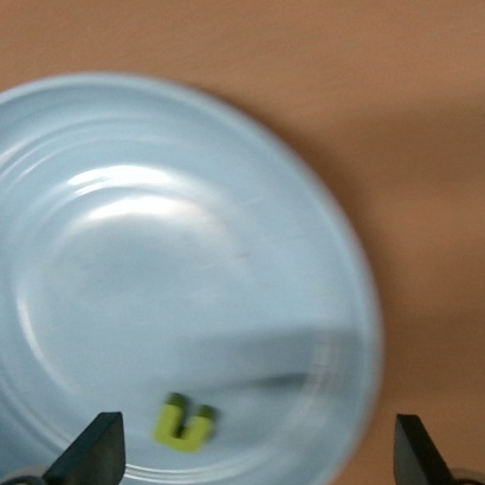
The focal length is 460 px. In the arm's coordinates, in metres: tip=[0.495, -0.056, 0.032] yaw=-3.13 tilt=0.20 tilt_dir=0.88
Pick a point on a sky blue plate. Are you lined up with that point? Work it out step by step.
Sky blue plate: at (120, 246)
Where the gripper would land: (274, 391)
Error right in the picture ~ -0.063 m
Error up in the picture ~ 0.063 m
Picture right, in the arm's axes = (cos(yaw), sin(yaw)) = (cos(-3.13), sin(-3.13)) = (-1.000, -0.012)
Picture up, in the arm's axes = (-sin(yaw), cos(yaw)) = (0.012, -1.000)
Move = error right * picture right + error up * picture up = -0.063 * (-1.000, -0.012) + 0.063 * (0.012, -1.000) = (0.064, -0.062) m
Target = tip + move = (0.495, -0.056) + (0.064, -0.062) = (0.559, -0.118) m
Length of the move = sqrt(0.064**2 + (-0.062)**2) = 0.089 m
Lined up (within 0.02 m)? 0.089 >= 0.02, so no
